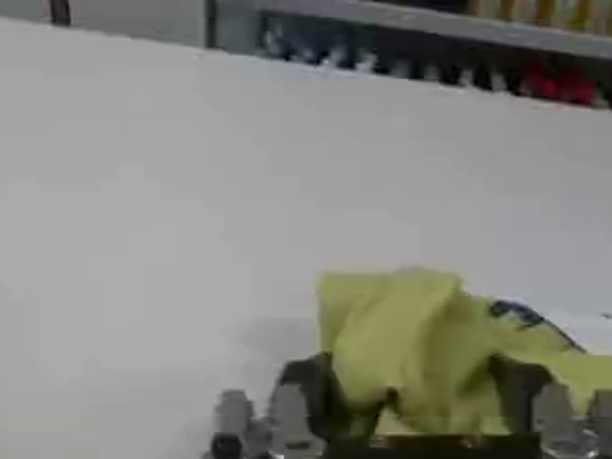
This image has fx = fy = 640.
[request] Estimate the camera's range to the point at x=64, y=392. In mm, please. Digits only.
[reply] 212
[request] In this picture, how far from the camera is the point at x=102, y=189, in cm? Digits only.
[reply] 33
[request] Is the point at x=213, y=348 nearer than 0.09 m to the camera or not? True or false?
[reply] false
